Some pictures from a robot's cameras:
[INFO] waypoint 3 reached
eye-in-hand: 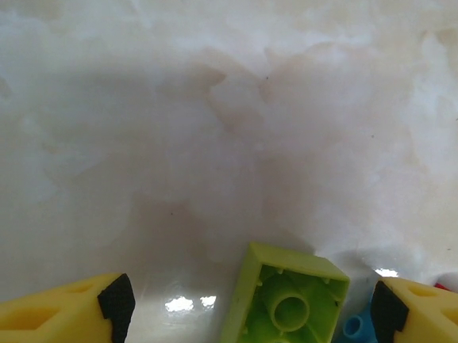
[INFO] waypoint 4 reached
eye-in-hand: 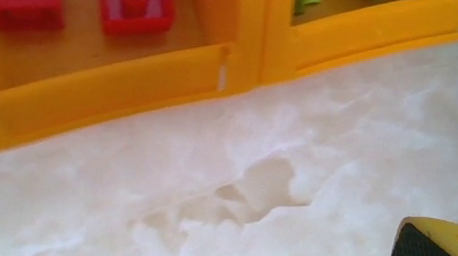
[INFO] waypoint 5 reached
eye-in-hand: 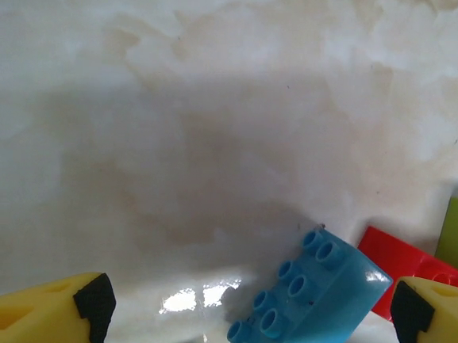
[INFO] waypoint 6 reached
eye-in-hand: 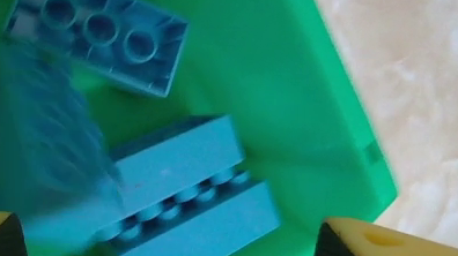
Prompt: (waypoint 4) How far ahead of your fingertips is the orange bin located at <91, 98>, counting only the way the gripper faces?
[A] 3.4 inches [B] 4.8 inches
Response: [A] 3.4 inches

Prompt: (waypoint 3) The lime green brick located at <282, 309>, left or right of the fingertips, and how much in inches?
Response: right by 0.4 inches

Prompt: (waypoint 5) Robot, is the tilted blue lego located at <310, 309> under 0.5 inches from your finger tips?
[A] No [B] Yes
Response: [A] No

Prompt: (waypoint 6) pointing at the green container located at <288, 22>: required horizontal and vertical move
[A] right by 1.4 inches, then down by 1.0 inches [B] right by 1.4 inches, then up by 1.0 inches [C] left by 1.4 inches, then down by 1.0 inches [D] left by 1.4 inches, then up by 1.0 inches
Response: [B] right by 1.4 inches, then up by 1.0 inches

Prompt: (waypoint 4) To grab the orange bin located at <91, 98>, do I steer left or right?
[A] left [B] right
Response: [A] left

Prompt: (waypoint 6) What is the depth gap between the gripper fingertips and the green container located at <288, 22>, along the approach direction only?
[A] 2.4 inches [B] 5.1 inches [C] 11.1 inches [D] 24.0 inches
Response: [A] 2.4 inches

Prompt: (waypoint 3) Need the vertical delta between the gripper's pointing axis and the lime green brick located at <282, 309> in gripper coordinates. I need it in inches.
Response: down by 0.6 inches

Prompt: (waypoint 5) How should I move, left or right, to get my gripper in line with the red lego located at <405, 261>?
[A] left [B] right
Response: [B] right

